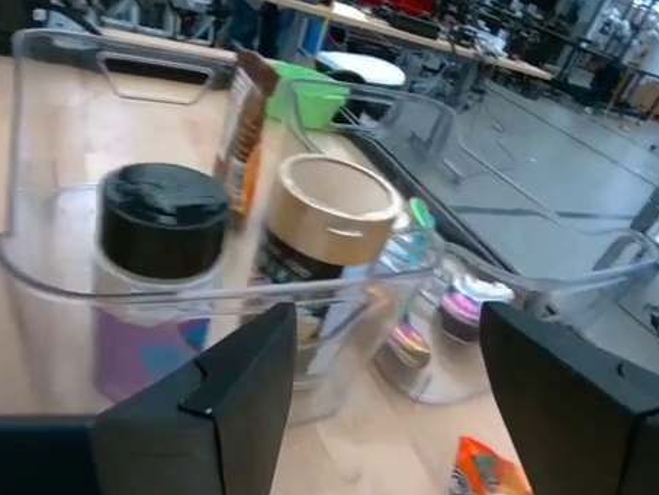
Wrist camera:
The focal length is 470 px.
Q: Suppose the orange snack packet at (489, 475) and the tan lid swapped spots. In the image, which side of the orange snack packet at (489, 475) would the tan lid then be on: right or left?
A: right
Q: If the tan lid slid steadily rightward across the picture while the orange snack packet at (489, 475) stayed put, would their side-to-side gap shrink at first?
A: yes
